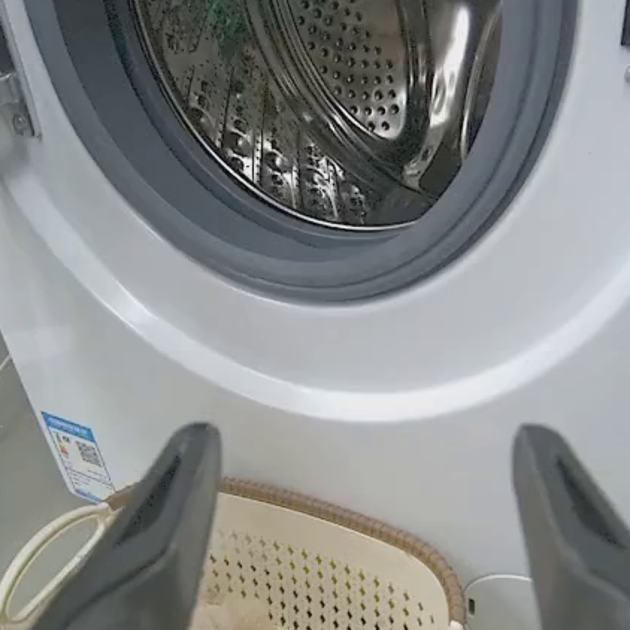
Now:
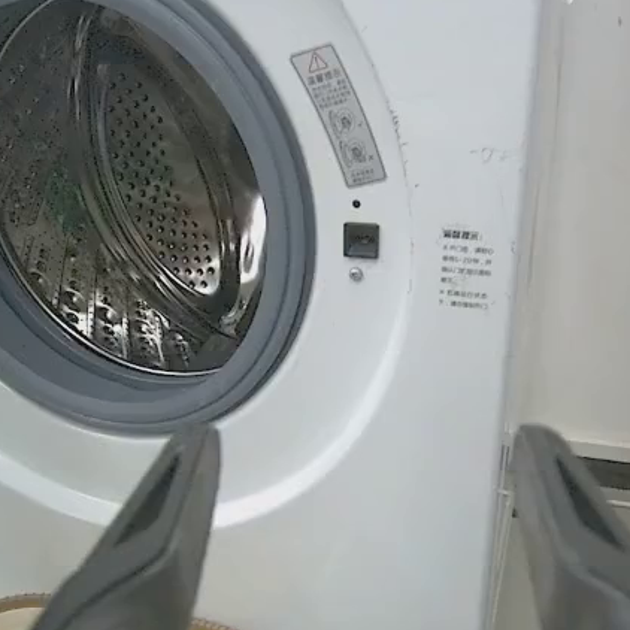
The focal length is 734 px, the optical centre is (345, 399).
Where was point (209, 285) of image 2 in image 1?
[392, 128]
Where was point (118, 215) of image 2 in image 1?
[288, 41]
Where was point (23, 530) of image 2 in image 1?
[181, 401]
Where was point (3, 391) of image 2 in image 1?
[158, 244]
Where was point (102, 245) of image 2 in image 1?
[270, 78]
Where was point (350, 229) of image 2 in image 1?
out of view
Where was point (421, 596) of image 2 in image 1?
out of view
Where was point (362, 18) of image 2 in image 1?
out of view
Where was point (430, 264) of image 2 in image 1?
out of view
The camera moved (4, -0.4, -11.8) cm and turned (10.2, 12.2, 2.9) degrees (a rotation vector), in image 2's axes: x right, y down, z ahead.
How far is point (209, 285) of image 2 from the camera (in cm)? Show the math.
Same point in image 1: (392, 128)
Lens distortion: small
With the camera's turn undone = (392, 128) rotated by (-10.2, -12.2, -2.9) degrees = (226, 269)
Parallax in x = 226 − 209 = 17 px
Pixels from centre = 226 − 345 = -119 px
Depth = (focal length × move right − pixels from centre × move ahead) / parallax = (734 × 4 − (-119) × (-11.8)) / 17 = (2936 − 1404.2) / 17 = 1531.8 / 17 = 90.1 cm
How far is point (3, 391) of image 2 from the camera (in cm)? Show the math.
Same point in image 1: (158, 244)
Lens distortion: small
With the camera's turn undone = (158, 244) rotated by (-10.2, -12.2, -2.9) degrees = (-20, 385)
Parallax in x = -20 − 3 = -23 px
Pixels from centre = -20 − 345 = -365 px
Depth = (focal length × move right − pixels from centre × move ahead) / parallax = (734 × 4 − (-365) × (-11.8)) / (-23) = (2936 − 4307) / (-23) = -1371 / (-23) = 59.6 cm
